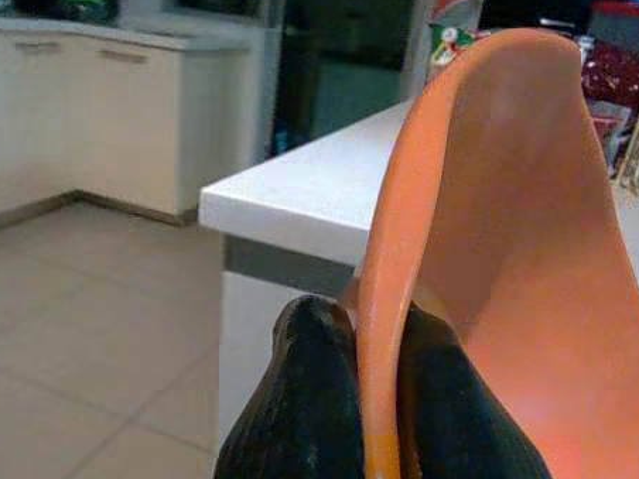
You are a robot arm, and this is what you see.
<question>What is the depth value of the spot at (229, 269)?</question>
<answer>54.0 cm</answer>
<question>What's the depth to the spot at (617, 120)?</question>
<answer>71.5 cm</answer>
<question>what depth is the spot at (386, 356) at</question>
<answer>7.0 cm</answer>
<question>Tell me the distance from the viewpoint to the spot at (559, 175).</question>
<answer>16.0 cm</answer>
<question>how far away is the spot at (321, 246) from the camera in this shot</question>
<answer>48.9 cm</answer>
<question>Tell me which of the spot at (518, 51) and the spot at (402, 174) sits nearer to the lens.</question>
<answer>the spot at (402, 174)</answer>
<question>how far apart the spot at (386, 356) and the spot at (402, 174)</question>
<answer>2.7 cm</answer>
